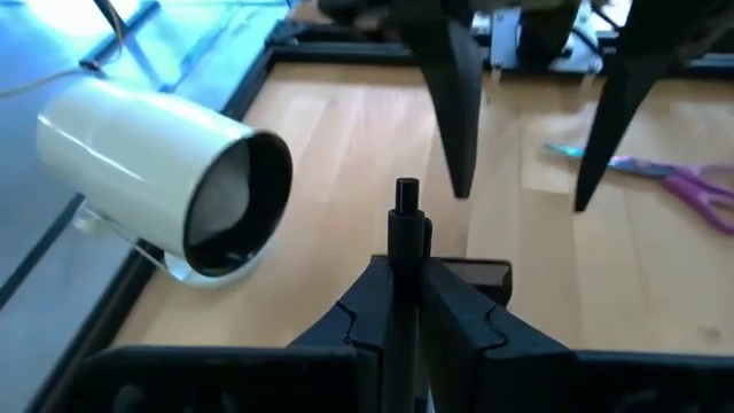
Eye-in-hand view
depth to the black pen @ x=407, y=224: 4.1 inches
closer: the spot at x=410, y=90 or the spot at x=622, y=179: The spot at x=622, y=179
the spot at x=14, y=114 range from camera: 80.5 inches
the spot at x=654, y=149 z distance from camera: 14.9 inches
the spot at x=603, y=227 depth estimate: 13.2 inches
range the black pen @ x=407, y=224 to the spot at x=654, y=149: 15.8 inches
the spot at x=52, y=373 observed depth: 11.4 inches
